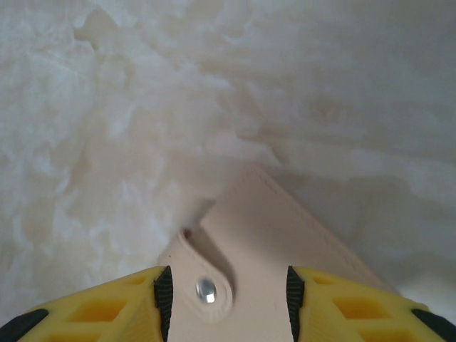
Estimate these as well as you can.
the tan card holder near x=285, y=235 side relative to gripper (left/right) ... right
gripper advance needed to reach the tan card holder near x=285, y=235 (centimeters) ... 3.0
